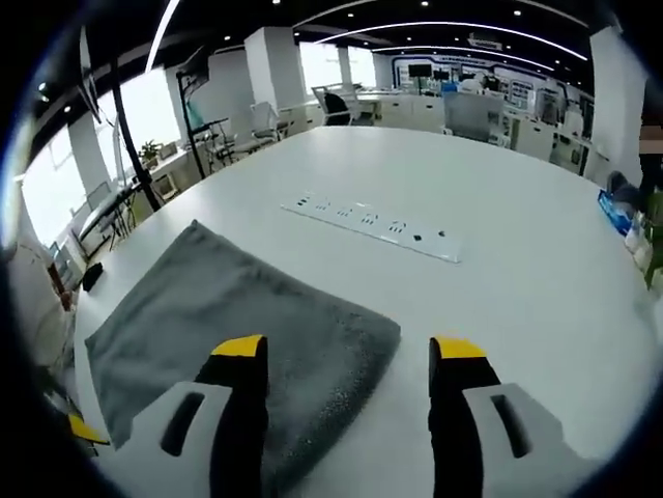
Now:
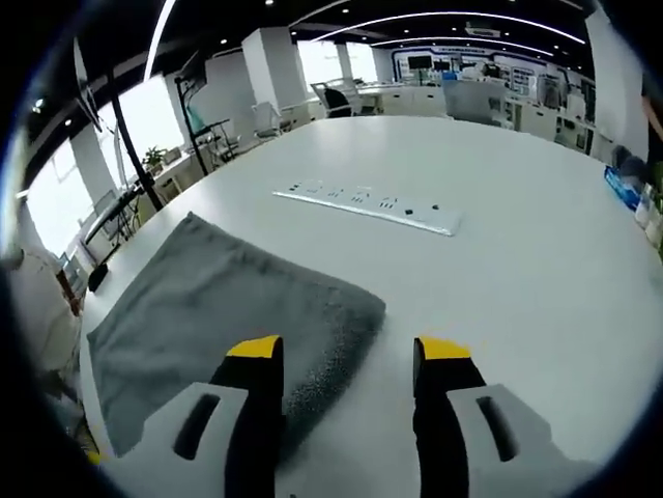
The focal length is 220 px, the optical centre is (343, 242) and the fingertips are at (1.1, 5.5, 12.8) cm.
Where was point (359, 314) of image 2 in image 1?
[379, 339]
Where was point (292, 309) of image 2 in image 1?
[313, 333]
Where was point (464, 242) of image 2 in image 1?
[468, 269]
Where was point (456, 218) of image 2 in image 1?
[461, 245]
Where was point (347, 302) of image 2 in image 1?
[368, 328]
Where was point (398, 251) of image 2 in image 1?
[408, 277]
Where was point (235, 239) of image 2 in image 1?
[245, 253]
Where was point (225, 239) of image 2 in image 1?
[234, 252]
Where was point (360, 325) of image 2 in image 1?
[380, 348]
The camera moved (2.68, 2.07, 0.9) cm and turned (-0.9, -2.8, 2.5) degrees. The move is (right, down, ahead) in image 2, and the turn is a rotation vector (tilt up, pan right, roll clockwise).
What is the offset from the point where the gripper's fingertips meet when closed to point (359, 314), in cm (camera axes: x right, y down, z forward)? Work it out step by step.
In image 1: (379, 339)
Lens distortion: small
Without the rotation = (379, 339) rotated by (0.9, 2.8, -2.5) degrees = (394, 334)
Shift in x = 394 - 359 = 35 px
Pixels from centre = 394 - 343 = 51 px
Depth = (focal length * move right - pixels from centre * move ahead) / shift = (220 * 2.68 - 51 * 0.9) / 35 = (589.6 - 45.9) / 35 = 543.7 / 35 = 15.5 cm
Right of the camera: about 1.2 cm
Down from the camera: about 5.3 cm
Offset = (right, down, depth) - fingertips = (1.2, 5.3, 15.5) - (1.1, 5.5, 12.8) = (0.1, -0.2, 2.7) cm
Between the fingers? no
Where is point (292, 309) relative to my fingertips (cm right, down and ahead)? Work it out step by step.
In image 1: (313, 333)
Lens distortion: small
Without the rotation = (313, 333) rotated by (0.9, 2.8, -2.5) degrees = (328, 330)
Shift in x = 328 - 292 = 36 px
Pixels from centre = 328 - 343 = -15 px
Depth = (focal length * move right - pixels from centre * move ahead) / shift = (220 * 2.68 - (-15) * 0.9) / 36 = (589.6 - (-13.5)) / 36 = 603.1 / 36 = 16.8 cm
Right of the camera: about -4.1 cm
Down from the camera: about 5.4 cm
Offset = (right, down, depth) - fingertips = (-4.1, 5.4, 16.8) - (1.1, 5.5, 12.8) = (-5.2, -0.1, 4.0) cm
Between the fingers? no
